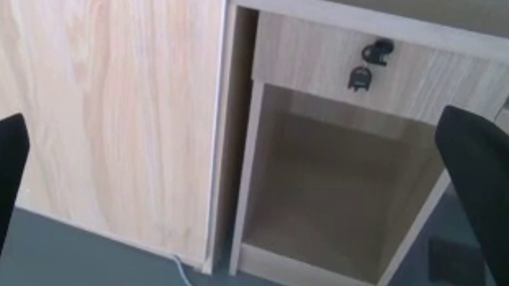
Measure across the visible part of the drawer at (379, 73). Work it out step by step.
True size ≈ 28.7 cm
Edges: (258, 47), (502, 101)
Size in pixels = √((502 − 258)² + (101 − 47)²) = 250 px
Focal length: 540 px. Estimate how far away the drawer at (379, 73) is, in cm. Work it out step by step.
Distance from the camera = focal length × true size / size in pixels = 540 × 28.7 / 250 = 62.0 cm
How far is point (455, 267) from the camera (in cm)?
116.1
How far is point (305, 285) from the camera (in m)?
1.11
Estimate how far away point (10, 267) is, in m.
1.19
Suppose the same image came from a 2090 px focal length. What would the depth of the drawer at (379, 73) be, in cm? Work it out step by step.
Distance from the camera = focal length × true size / size in pixels = 2090 × 28.7 / 250 = 239.9 cm
